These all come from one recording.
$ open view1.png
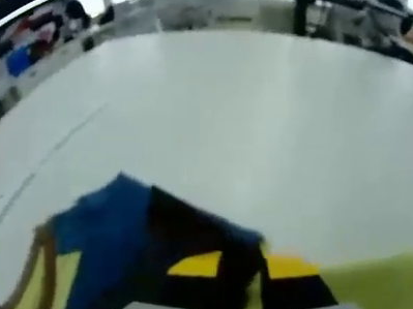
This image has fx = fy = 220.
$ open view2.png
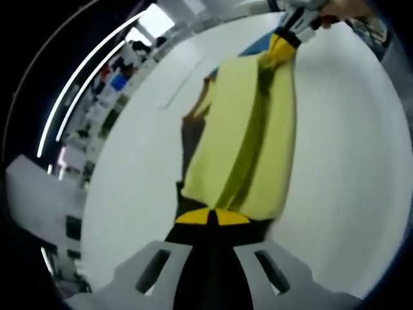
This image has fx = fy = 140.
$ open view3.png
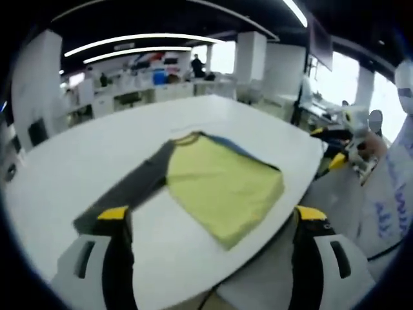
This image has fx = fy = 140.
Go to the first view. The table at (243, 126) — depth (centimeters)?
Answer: ~24.2 cm.
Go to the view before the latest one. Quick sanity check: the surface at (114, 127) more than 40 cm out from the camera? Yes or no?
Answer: Yes.
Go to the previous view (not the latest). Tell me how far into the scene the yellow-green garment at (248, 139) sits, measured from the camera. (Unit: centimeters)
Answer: ~15.8 cm.
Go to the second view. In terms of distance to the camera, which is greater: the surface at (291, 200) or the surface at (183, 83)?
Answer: The surface at (183, 83).
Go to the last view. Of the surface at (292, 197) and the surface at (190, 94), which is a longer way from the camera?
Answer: The surface at (190, 94).
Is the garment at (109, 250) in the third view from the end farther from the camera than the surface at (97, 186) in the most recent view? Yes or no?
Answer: No.
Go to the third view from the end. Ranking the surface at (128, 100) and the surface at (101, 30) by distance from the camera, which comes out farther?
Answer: The surface at (101, 30).
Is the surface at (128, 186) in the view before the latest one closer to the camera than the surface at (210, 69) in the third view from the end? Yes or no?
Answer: Yes.
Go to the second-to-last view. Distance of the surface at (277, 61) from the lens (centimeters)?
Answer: ~19.1 cm.
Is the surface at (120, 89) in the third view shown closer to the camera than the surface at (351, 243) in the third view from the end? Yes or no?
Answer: No.
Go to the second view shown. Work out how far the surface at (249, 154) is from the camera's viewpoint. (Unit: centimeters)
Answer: ~15.9 cm.
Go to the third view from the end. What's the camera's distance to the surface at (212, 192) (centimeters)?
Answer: ~18.4 cm.
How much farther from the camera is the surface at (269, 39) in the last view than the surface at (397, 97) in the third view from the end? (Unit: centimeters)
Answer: 323.7 cm.
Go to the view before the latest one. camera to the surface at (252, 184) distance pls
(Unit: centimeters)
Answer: ~14.8 cm.
